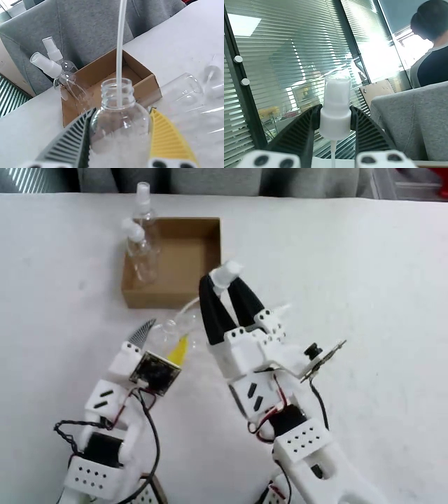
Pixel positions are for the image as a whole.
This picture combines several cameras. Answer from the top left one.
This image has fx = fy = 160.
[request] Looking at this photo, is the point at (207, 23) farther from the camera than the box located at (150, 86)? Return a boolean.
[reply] True
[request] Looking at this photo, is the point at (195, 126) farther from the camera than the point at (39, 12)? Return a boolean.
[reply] False
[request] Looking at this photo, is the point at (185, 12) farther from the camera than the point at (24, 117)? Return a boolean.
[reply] True
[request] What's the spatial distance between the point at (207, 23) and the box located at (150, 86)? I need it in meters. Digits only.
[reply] 0.243
